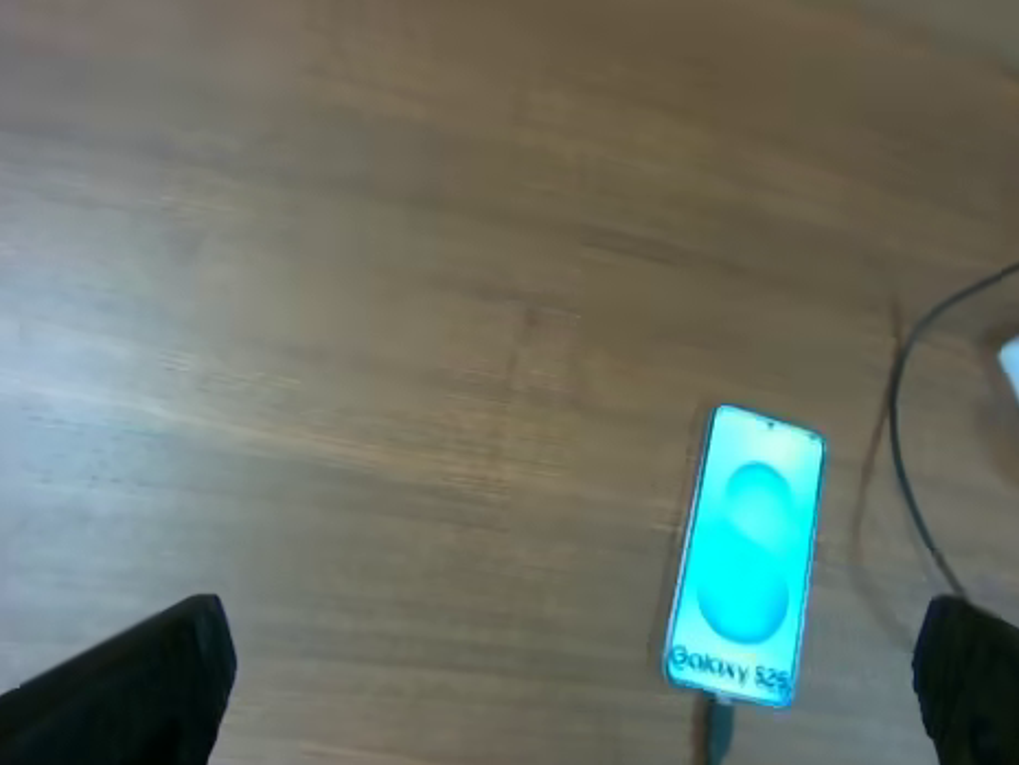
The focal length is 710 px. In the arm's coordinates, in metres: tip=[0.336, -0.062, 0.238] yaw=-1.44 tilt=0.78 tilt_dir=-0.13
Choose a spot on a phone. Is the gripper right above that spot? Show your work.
Phone: at (748, 549)
Where the gripper would land: (440, 605)
Error right in the picture ~ 0.155 m
Error up in the picture ~ 0.030 m
Picture right, in the arm's axes = (cos(yaw), sin(yaw)) = (cos(-1.44), sin(-1.44)) = (0.130, -0.991)
Picture up, in the arm's axes = (-sin(yaw), cos(yaw)) = (0.991, 0.130)
Move = error right * picture right + error up * picture up = 0.155 * (0.130, -0.991) + 0.030 * (0.991, 0.130) = (0.050, -0.150) m
Target = tip + move = (0.336, -0.062) + (0.050, -0.150) = (0.386, -0.212) m
Length of the move = sqrt(0.050**2 + (-0.150)**2) = 0.158 m
Lined up (within 0.02 m)? 0.158 >= 0.02, so no
